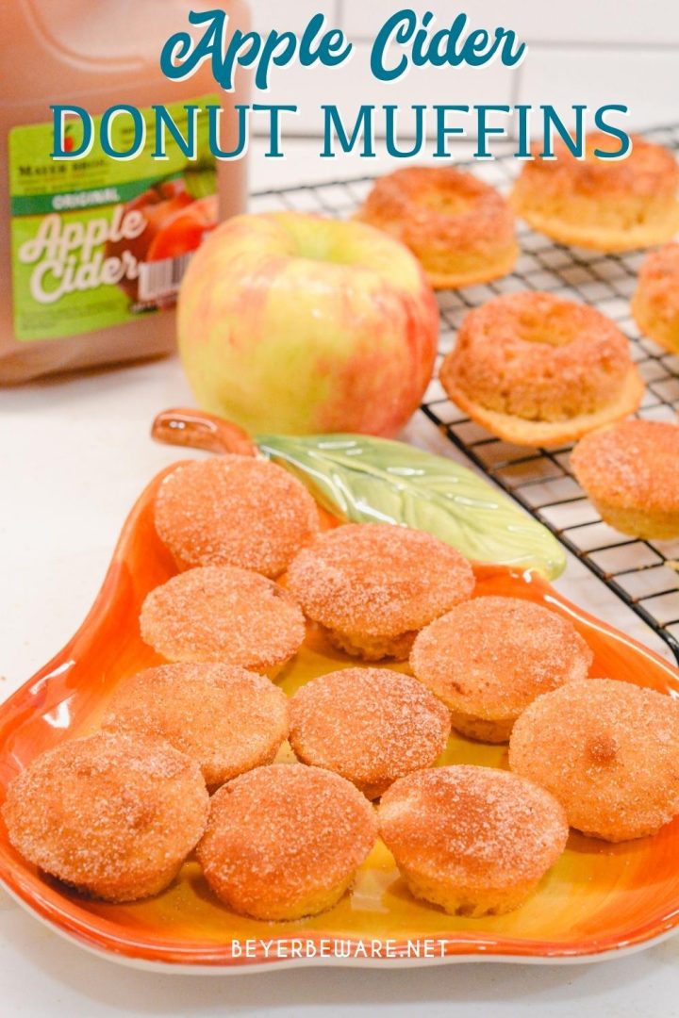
The distance between the lens and the red apple at (307, 327) is 65.3 centimetres.
The photo places the apple stem at (201, 432) at a depth of 65.9 centimetres.
Checking the spot at (396, 758) against the sugar-coated mini muffin at (540, 369), the one with less depth is the spot at (396, 758).
The photo places the green ceramic leaf at (415, 496) at a depth of 62.8 centimetres.
